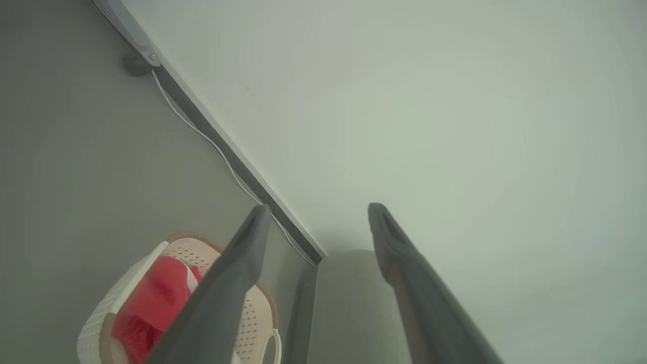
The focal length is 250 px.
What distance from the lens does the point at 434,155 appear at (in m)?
0.729

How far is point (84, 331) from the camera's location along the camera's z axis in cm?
30.6

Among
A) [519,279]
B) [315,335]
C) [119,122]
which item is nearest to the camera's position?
[119,122]

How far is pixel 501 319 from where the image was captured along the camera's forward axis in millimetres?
1161

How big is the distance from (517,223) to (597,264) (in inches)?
16.48

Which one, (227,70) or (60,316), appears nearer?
(60,316)

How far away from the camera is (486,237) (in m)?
0.877

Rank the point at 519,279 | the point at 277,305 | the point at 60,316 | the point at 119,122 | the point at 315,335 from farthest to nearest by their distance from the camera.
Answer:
the point at 519,279 → the point at 277,305 → the point at 315,335 → the point at 119,122 → the point at 60,316

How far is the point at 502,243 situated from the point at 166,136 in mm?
1133

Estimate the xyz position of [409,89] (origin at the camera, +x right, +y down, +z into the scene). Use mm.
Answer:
(214, -266, 634)

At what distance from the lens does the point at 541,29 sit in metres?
0.528

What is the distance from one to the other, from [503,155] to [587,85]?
245 mm

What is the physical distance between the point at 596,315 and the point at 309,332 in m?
1.349

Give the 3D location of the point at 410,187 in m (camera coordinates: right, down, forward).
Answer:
(0.274, -0.014, 0.799)

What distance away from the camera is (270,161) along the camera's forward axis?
0.801 metres

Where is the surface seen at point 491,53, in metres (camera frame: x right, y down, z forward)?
(0.391, -0.329, 0.568)

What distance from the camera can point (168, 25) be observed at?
599 millimetres

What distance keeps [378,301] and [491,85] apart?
620 millimetres

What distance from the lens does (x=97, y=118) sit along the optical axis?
492 millimetres

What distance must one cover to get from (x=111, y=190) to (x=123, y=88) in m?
0.276

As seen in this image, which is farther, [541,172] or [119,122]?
[541,172]

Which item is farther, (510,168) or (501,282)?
(501,282)

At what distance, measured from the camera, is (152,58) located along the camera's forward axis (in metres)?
0.608
